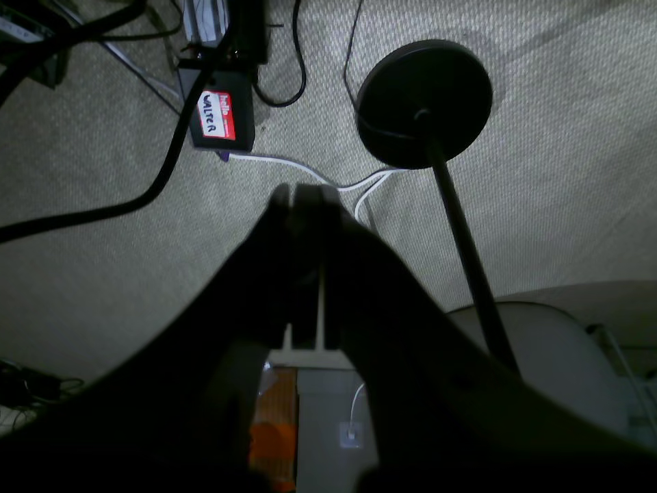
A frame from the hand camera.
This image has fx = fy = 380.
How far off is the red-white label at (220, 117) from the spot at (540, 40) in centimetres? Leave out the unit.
46.6
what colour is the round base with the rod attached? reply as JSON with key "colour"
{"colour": "black"}
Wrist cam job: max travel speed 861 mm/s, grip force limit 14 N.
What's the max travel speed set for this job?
The max travel speed is 861 mm/s.
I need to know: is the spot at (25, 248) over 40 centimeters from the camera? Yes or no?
Yes.
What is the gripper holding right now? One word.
Nothing
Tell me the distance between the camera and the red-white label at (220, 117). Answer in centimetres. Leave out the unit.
51.1
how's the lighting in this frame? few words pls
Dim, with the gripper mostly in shadow
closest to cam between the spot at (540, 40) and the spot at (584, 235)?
spot at (540, 40)
